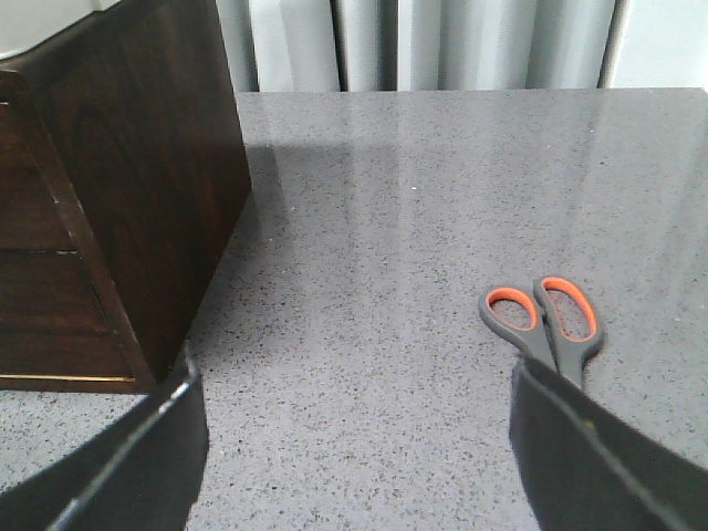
Does the scissors lie to the right of the claw here? (Y/N)
Answer:
Y.
is the drawer at 30,224 right of my fingertips? (Y/N)
Answer:
N.
Picture-wise, is the scissors up or down from the drawer at 30,224?
Answer:
Down.
Is 2 inches forward too far, in the sense that the gripper's fingertips would go past the drawer at 30,224? (Y/N)
Answer:
N.
Would moving the gripper ahead by 5 inches carry its fingertips past the scissors? (Y/N)
Answer:
N.
